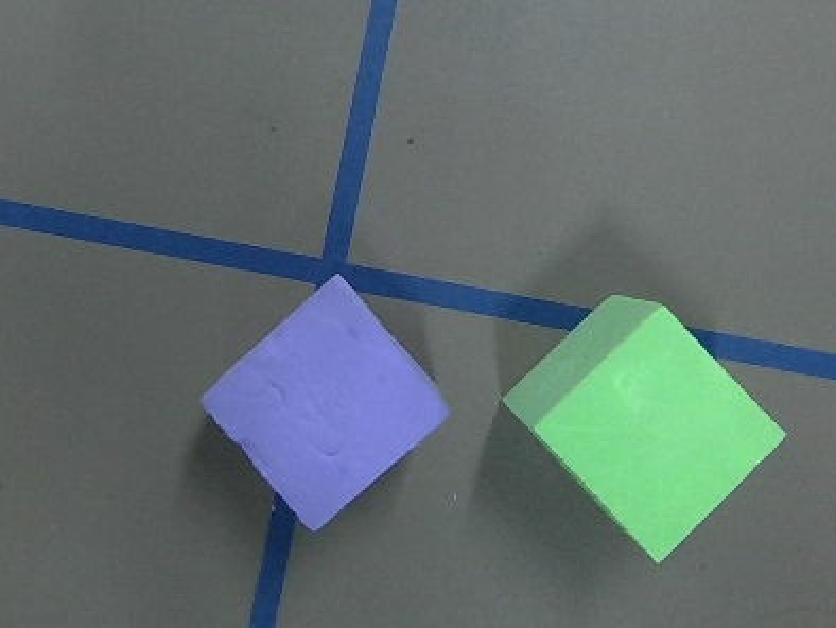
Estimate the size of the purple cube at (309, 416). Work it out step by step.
Real span ≈ 6.1 cm
Endpoints: (255, 464), (396, 342)
Span in pixels = √((396 − 255)² + (464 − 342)²) = 186 px
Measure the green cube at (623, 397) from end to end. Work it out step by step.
Real span ≈ 7.5 cm
Endpoints: (567, 338), (722, 499)
Span in pixels = √((722 − 567)² + (499 − 338)²) = 223 px
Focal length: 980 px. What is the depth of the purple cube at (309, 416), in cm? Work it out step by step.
Depth = focal length × real span ÷ span in pixels = 980 × 6.1 ÷ 186 = 32.1 cm
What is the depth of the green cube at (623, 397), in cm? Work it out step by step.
Depth = focal length × real span ÷ span in pixels = 980 × 7.5 ÷ 223 = 33.0 cm
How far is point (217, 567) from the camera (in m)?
0.377
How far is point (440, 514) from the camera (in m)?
0.378
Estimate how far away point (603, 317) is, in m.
0.363
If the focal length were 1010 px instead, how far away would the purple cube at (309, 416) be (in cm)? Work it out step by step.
Depth = focal length × real span ÷ span in pixels = 1010 × 6.1 ÷ 186 = 33.1 cm
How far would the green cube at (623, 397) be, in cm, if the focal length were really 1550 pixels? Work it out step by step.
Depth = focal length × real span ÷ span in pixels = 1550 × 7.5 ÷ 223 = 52.1 cm
